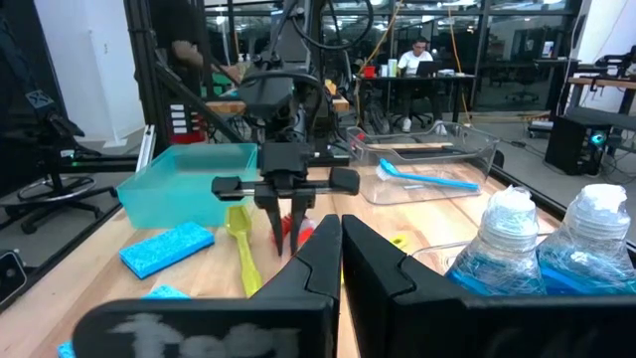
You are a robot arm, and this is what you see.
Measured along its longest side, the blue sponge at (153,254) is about 0.105 m.
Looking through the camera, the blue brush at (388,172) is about 0.564 m away.
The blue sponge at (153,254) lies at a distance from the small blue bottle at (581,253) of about 0.429 m.
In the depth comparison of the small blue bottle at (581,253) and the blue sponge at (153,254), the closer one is the small blue bottle.
